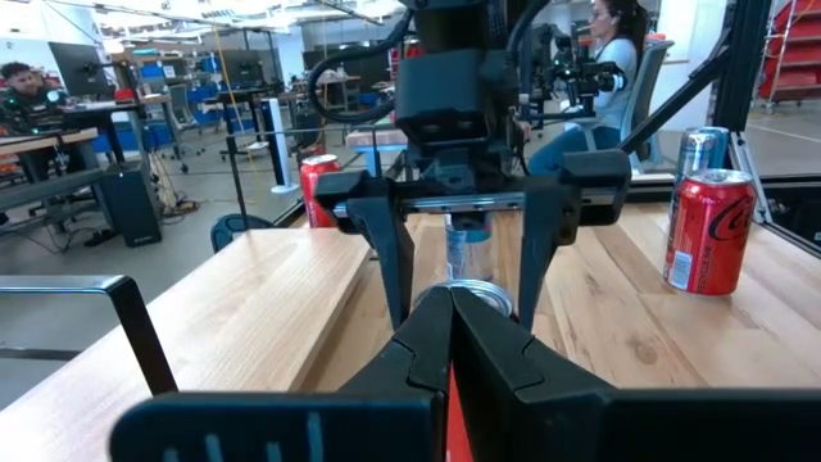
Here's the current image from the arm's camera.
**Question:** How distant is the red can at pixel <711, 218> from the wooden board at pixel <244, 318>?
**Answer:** The actual distance between the wooden board at pixel <244, 318> and the red can at pixel <711, 218> is close to 441 mm.

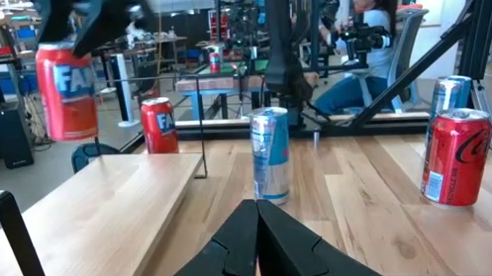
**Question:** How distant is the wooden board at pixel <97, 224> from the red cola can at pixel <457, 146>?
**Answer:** The actual distance between the red cola can at pixel <457, 146> and the wooden board at pixel <97, 224> is close to 441 mm.

